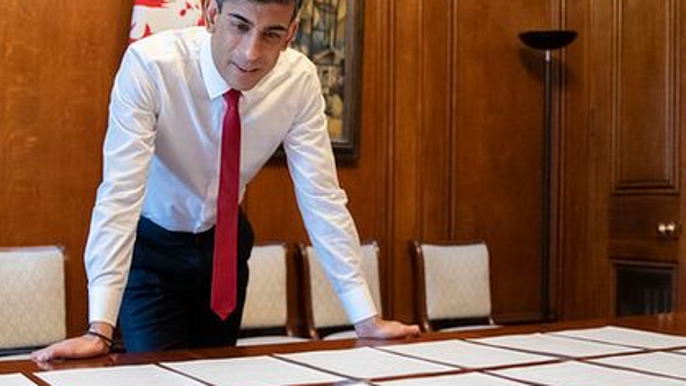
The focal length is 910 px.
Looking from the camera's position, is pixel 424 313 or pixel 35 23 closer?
pixel 35 23

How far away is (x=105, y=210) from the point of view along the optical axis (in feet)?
7.01

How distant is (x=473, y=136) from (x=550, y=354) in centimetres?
323

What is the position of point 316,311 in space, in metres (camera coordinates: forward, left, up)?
(4.22, 0.12, -0.55)

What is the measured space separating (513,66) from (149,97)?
3193 mm

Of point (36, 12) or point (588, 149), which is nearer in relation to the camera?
point (36, 12)

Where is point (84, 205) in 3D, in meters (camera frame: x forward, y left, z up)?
(3.91, 1.12, -0.05)

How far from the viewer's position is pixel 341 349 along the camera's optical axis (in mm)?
1871

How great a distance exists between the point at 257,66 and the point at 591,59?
3.37 meters

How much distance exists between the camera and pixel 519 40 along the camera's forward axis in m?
5.13

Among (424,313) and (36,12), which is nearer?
(36,12)

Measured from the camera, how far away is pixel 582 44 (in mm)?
5189

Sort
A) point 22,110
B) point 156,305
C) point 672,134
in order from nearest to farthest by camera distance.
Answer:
1. point 156,305
2. point 22,110
3. point 672,134

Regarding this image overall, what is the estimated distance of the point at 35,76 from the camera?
12.5 feet

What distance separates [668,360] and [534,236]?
351 centimetres

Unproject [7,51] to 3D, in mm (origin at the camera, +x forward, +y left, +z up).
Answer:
(3754, 1391, 586)

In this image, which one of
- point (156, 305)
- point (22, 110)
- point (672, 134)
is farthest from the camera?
point (672, 134)

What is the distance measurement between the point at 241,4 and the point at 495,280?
3332 mm

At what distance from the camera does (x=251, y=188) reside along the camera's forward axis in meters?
4.30

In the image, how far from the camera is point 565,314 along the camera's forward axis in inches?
208

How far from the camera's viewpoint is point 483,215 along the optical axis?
5.03m

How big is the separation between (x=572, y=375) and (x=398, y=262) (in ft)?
10.3

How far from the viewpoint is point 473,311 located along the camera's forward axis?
182 inches
